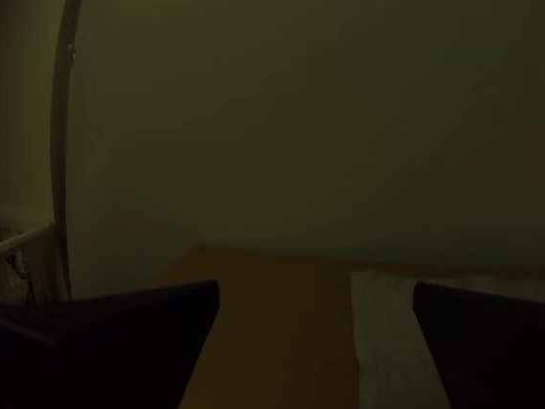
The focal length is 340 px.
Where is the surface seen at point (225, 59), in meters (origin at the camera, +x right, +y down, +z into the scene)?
(-0.088, -0.253, 0.545)

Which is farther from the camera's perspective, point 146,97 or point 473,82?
point 146,97

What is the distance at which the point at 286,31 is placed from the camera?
0.52 meters

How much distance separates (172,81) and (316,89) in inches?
10.38

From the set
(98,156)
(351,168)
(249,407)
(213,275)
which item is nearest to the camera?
(249,407)

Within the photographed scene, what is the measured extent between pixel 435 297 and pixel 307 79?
0.50 m

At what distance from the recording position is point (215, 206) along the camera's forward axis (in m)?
0.60

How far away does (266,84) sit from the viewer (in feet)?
1.78

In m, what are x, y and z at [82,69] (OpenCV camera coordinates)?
(-0.431, -0.294, 0.612)

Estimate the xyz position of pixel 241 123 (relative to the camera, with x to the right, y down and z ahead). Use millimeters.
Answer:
(-56, -139, 562)

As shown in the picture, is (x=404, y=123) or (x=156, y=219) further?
(x=156, y=219)

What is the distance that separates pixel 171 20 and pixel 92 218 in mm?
440

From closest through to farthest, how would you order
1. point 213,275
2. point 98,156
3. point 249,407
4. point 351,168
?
point 249,407 < point 213,275 < point 351,168 < point 98,156

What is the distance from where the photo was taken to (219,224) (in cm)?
60.6

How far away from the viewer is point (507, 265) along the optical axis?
52.2 cm

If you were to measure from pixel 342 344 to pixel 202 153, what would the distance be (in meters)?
0.41

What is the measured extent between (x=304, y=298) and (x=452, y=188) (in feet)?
1.07

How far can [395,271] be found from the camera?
1.660 feet

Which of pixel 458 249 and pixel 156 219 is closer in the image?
pixel 458 249

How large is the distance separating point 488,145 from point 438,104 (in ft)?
0.39

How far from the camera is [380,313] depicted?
37.0 centimetres

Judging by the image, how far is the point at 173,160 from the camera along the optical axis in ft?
1.96

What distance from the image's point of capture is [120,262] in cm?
67.1
